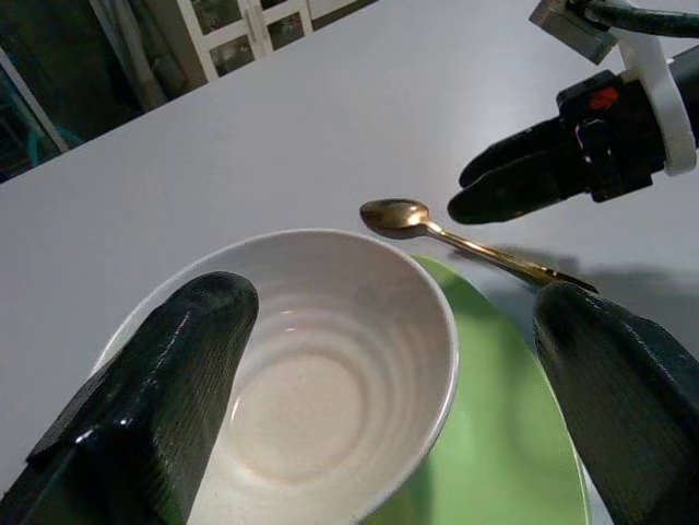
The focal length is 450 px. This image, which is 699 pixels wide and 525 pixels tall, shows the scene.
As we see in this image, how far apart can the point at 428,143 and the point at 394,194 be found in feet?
0.276

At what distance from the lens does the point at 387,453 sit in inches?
7.20

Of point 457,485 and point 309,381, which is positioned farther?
point 309,381

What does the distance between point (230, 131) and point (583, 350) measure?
0.496 meters

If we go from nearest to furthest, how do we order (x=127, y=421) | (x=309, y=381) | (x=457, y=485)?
(x=127, y=421) → (x=457, y=485) → (x=309, y=381)

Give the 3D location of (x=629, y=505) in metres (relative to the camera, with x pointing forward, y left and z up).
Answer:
(0.071, -0.044, -0.039)

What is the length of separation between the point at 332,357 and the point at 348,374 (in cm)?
1.3

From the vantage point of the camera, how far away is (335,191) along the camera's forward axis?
1.240 feet

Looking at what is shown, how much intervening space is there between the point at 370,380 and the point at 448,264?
10.5 cm

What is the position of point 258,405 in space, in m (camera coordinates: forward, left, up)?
(0.216, 0.047, -0.070)

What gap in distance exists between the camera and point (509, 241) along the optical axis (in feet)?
0.979

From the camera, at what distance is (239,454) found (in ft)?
0.652

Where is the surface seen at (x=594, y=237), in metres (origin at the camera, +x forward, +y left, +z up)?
(0.288, -0.154, 0.015)

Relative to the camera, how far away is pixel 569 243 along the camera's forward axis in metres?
0.288

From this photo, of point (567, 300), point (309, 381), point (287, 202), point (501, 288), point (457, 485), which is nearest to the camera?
point (567, 300)

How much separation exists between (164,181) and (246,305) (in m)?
0.398

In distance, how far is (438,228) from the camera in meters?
0.321

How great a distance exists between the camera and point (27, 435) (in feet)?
0.790

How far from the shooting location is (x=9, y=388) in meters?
0.269

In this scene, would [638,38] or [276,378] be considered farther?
[276,378]

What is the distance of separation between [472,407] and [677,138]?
146 mm

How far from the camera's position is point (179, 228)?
0.376 meters

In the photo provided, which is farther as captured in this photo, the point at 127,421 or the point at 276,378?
the point at 276,378
